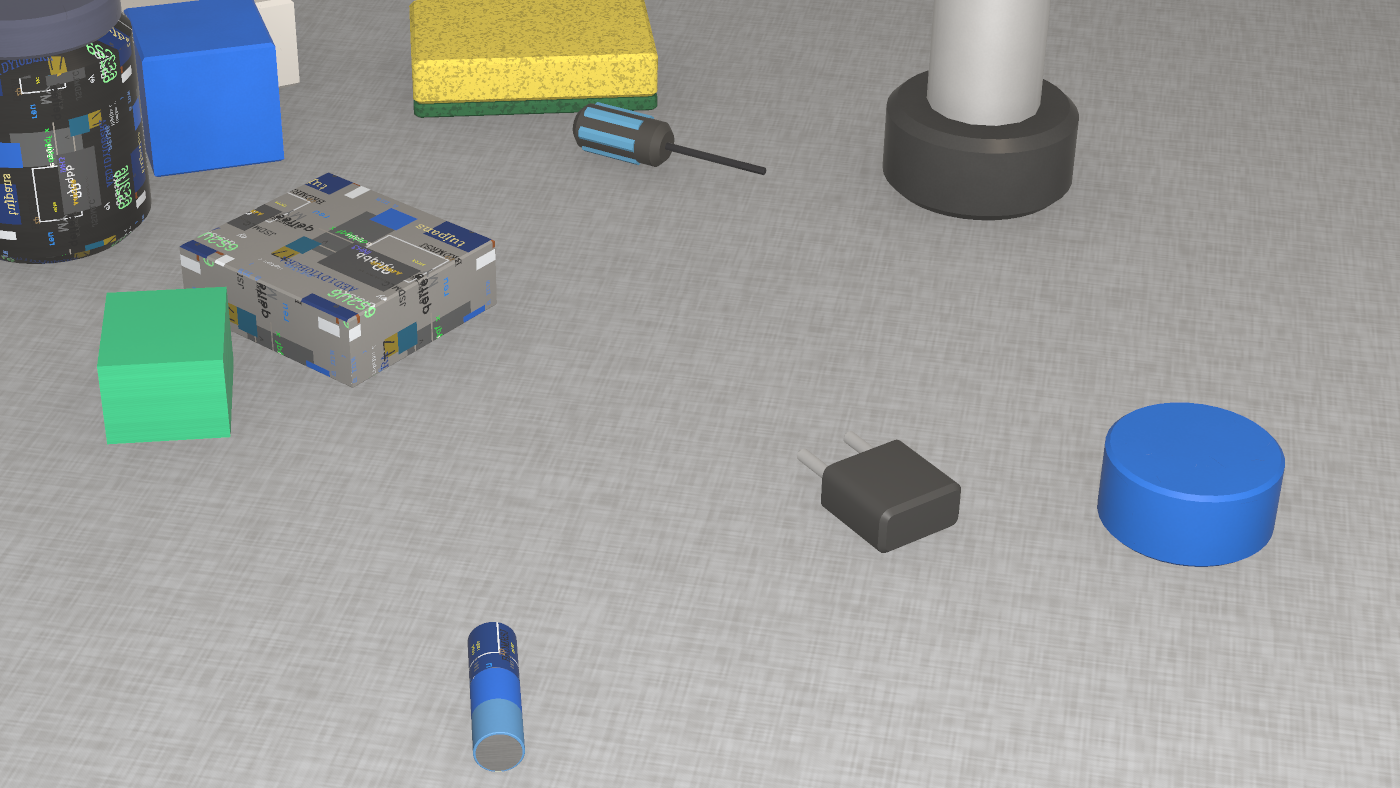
Operator: The screwdriver @ (636, 138) or the cylinder @ (1190, 484): which one is nearer the camera? Reply in plain English.
Robot: The cylinder is in front.
Operator: The spot at pixel (1391, 256) or the charger @ (886, 493): which one is nearer the camera? Reply in plain English.
Robot: The charger @ (886, 493) is in front.
Operator: The sponge @ (530, 56) or the spot at pixel (569, 372): which one is nearer the camera? Reply in plain English.
Robot: The spot at pixel (569, 372) is in front.
Operator: The spot at pixel (1157, 527) or the spot at pixel (604, 282): which one is nearer the camera? Reply in plain English.
Robot: The spot at pixel (1157, 527) is in front.
Operator: The spot at pixel (114, 752) or the spot at pixel (168, 319): which one is nearer the camera? Reply in plain English.
Robot: The spot at pixel (114, 752) is in front.
Operator: Work out how far the spot at pixel (1223, 464) is from the camera's viewpoint. No need to be exact. Reply in plain English.
Robot: Estimated at 0.77 m.
